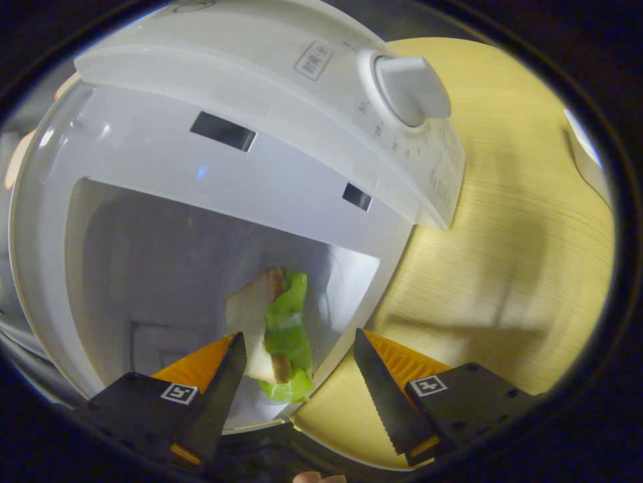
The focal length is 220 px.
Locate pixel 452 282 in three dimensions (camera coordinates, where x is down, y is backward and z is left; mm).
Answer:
(37, -152, -110)

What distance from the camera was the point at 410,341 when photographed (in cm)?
16.0

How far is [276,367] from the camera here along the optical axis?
0.117 meters

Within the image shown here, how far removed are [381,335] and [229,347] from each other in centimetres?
14.0

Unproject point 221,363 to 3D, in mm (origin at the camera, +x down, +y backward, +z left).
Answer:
(72, -86, 50)

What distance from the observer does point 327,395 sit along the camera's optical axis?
7.57 inches

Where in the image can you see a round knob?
(411,90)

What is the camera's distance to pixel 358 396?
0.170m

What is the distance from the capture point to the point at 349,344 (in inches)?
7.22

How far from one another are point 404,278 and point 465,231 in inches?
2.87

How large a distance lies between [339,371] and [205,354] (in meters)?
0.164

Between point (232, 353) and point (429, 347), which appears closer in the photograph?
point (232, 353)

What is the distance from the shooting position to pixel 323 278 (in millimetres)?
183

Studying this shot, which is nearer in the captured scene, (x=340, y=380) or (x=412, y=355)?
(x=412, y=355)

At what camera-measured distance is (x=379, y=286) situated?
0.171 m

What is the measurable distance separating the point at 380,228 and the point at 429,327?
4.25 inches

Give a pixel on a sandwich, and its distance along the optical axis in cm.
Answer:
(274, 323), 13.3 cm

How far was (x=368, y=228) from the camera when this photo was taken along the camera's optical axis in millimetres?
133

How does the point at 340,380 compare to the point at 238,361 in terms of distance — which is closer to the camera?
the point at 238,361
